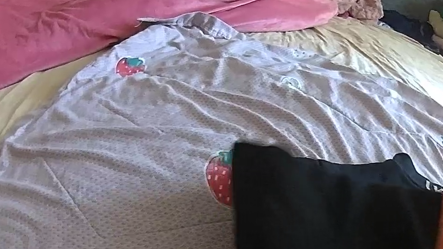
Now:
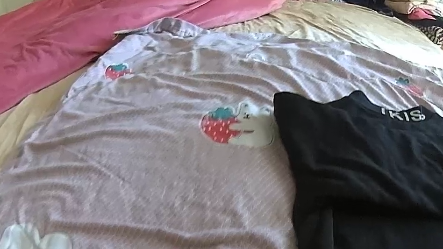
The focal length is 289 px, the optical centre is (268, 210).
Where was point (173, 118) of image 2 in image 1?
[174, 153]
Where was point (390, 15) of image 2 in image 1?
[436, 52]
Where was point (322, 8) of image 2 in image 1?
[369, 32]
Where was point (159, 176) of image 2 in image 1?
[139, 238]
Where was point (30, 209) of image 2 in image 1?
out of view
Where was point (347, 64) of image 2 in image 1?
[394, 110]
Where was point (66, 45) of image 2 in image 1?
[85, 23]
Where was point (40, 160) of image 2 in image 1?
[15, 170]
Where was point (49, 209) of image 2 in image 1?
[10, 247]
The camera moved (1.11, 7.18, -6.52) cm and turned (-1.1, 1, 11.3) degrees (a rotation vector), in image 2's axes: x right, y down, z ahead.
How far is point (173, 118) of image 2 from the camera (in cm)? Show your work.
Match in image 1: (174, 153)
Lens distortion: too large to triangulate
Depth by eye: about 33.4 cm
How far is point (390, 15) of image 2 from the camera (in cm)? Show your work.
Match in image 1: (436, 52)
Lens distortion: too large to triangulate
Depth by eye: about 128.0 cm
